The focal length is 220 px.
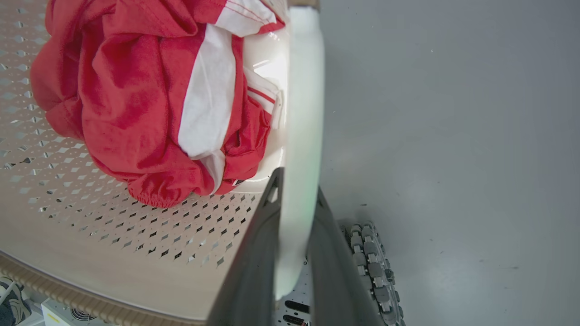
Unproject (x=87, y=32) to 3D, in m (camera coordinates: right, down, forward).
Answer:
(-0.187, -0.120, 0.202)

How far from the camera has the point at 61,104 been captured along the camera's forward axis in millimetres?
214

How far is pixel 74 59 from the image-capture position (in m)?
0.209

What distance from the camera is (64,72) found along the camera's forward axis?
21.1 cm

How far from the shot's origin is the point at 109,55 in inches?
7.48

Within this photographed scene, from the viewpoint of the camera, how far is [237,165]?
240 mm

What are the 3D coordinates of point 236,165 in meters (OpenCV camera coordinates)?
(-0.054, 0.005, 0.240)

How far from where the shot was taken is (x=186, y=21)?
0.194 m

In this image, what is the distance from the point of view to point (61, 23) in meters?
0.193

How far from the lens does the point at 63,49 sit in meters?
0.202

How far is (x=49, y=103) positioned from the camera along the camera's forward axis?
0.217 metres
